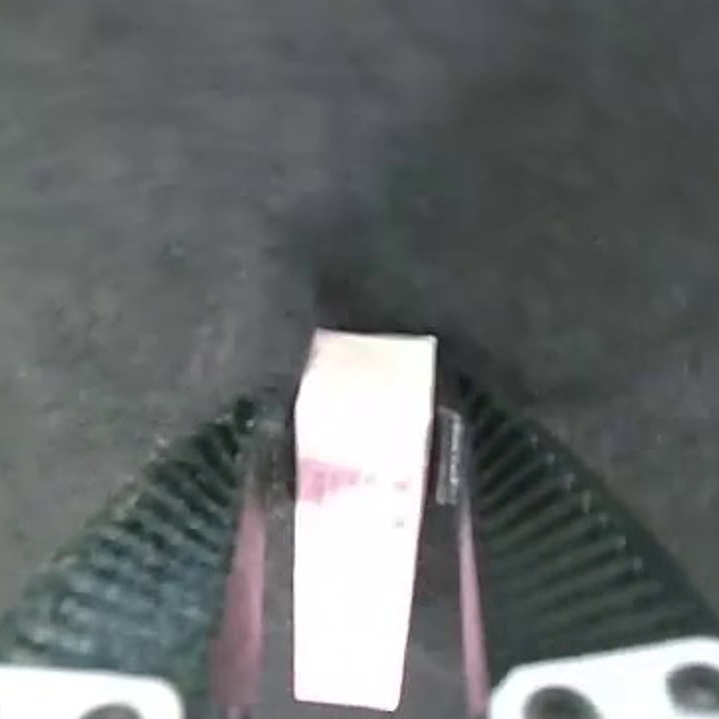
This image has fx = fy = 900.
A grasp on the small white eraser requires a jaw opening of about 0.017 metres.
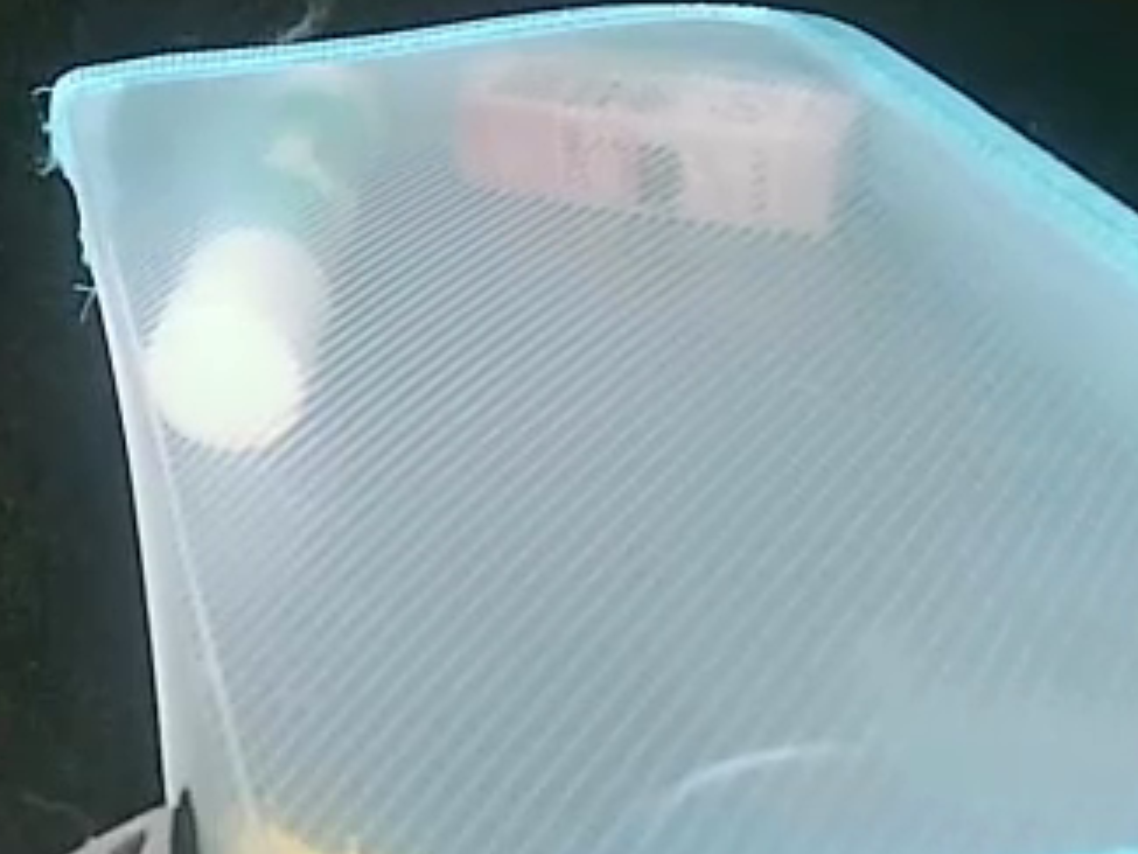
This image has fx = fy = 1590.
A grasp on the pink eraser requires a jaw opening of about 0.021 metres.
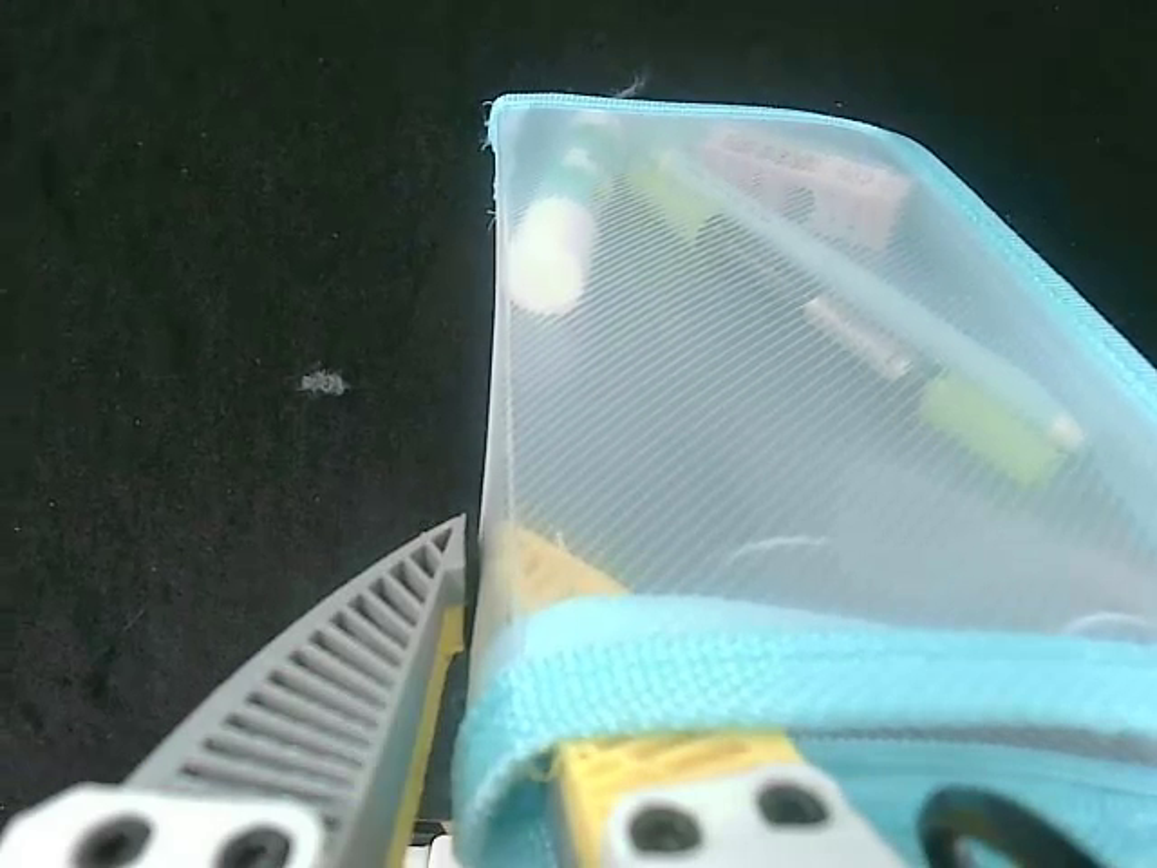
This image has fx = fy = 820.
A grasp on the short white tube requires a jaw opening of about 0.022 metres.
